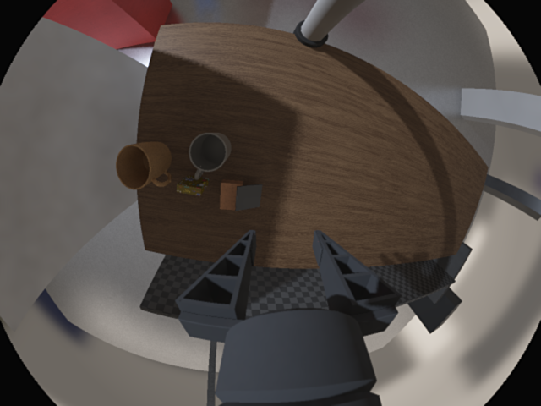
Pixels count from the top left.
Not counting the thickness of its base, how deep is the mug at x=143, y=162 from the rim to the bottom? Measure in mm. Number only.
116
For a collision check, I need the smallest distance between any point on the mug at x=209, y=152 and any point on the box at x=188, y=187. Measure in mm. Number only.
9
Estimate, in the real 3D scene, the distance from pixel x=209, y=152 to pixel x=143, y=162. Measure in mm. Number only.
194
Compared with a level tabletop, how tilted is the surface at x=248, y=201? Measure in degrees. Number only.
32
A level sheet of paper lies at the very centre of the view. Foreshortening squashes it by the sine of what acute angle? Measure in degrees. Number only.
67
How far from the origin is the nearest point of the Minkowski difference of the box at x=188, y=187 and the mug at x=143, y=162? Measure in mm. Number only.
27
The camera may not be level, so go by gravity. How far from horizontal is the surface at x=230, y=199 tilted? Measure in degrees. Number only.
0
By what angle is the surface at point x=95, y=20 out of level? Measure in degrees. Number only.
90
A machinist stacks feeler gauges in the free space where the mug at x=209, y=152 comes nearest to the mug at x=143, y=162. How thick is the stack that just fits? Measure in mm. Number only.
66
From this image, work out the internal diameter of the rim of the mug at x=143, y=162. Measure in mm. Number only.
92
